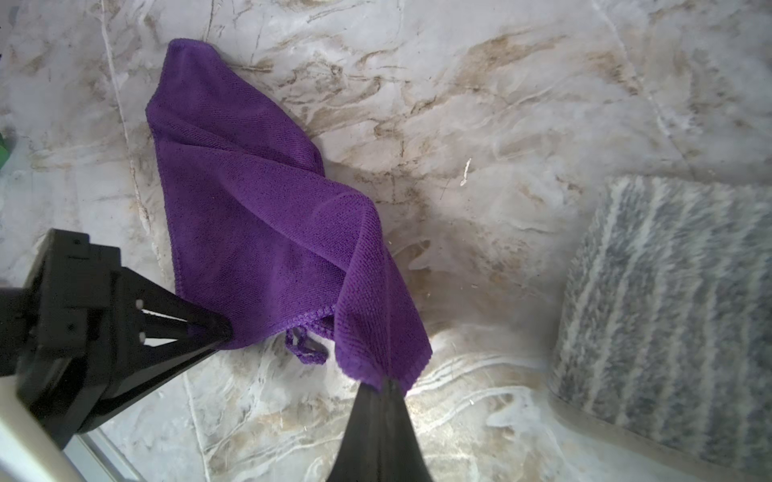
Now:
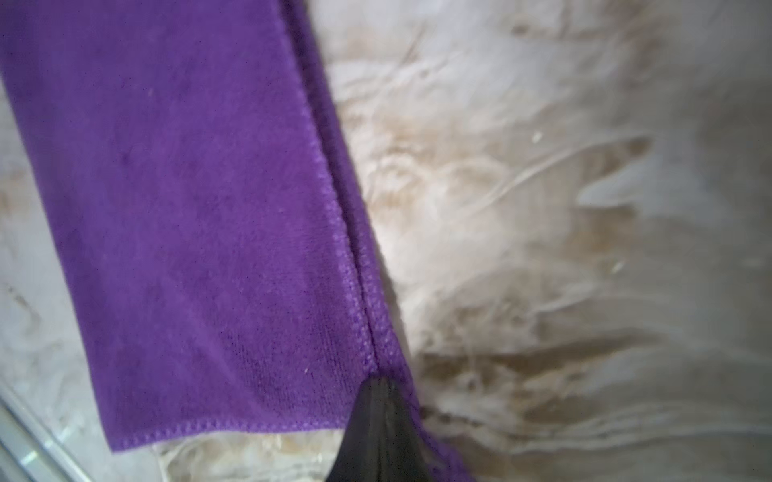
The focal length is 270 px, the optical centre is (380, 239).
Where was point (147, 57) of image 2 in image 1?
[219, 219]
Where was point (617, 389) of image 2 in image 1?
[439, 353]
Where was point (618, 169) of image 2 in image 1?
[421, 253]
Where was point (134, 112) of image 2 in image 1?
[211, 244]
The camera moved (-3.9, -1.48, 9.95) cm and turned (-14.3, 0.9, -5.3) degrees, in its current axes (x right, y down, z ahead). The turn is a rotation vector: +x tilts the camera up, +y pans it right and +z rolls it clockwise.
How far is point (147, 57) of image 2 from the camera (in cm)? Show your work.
Same point in image 1: (219, 219)
Lens distortion: small, but non-square pixels can throw off triangulation
Depth ≈ 10.1 cm
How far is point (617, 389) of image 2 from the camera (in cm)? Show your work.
Same point in image 1: (439, 353)
Lens distortion: small, but non-square pixels can throw off triangulation
Depth ≈ 7.8 cm
